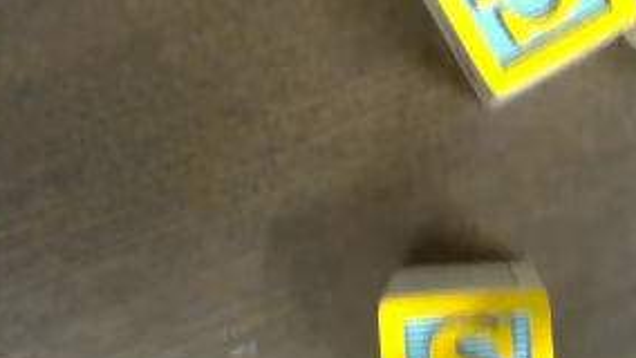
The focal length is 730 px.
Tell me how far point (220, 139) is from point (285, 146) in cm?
1.4

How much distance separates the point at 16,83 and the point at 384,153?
80 mm

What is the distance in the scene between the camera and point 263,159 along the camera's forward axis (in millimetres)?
162

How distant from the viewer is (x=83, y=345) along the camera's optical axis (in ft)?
0.56

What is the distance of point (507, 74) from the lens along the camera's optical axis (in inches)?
4.82

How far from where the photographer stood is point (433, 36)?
155 mm

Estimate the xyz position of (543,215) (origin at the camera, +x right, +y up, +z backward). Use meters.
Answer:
(0.048, -0.008, -0.151)

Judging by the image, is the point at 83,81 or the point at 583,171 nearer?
the point at 583,171

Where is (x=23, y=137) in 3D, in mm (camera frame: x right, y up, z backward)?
(-61, 9, -173)

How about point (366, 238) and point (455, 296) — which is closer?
point (455, 296)

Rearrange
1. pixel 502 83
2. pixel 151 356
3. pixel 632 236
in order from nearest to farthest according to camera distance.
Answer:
pixel 502 83 → pixel 632 236 → pixel 151 356

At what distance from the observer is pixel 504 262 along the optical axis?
15.3cm

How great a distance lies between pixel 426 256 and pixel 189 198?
5.3cm

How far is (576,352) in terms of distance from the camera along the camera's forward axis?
0.492ft

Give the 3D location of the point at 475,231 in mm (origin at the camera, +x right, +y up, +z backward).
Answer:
(34, -11, -154)

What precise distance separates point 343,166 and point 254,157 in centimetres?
1.9

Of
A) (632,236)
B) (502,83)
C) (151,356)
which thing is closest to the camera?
(502,83)

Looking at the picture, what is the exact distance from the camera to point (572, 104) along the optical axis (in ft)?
0.49

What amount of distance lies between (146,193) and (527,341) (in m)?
0.09

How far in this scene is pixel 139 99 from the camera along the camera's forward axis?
0.549ft

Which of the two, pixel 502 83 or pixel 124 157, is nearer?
pixel 502 83

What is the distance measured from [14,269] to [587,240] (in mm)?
124

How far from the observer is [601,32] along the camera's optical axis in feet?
0.39
